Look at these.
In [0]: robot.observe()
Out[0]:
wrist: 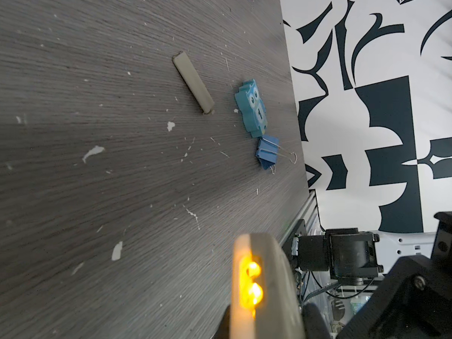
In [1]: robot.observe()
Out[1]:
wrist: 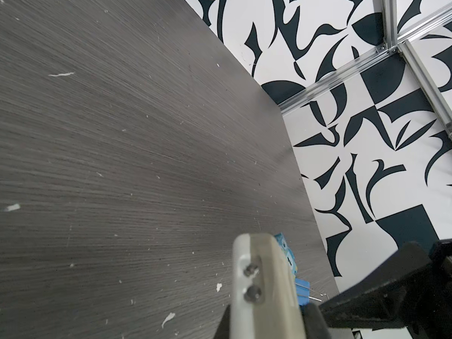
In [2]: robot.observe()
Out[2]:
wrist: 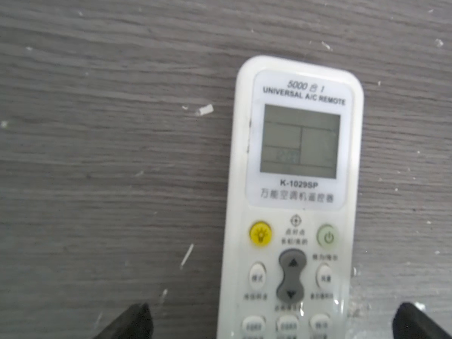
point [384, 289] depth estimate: 112mm
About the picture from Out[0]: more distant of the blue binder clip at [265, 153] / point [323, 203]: point [323, 203]
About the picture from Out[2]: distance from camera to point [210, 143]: 111mm
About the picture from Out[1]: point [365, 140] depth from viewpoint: 755mm
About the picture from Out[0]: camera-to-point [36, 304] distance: 140mm
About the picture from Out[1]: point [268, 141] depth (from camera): 654mm
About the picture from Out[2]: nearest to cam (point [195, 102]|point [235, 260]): point [235, 260]
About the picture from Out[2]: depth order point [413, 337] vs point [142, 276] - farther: point [142, 276]
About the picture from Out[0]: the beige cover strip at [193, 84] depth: 265mm
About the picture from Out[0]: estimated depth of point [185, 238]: 234mm
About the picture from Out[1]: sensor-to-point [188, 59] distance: 450mm
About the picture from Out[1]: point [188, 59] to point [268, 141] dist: 289mm
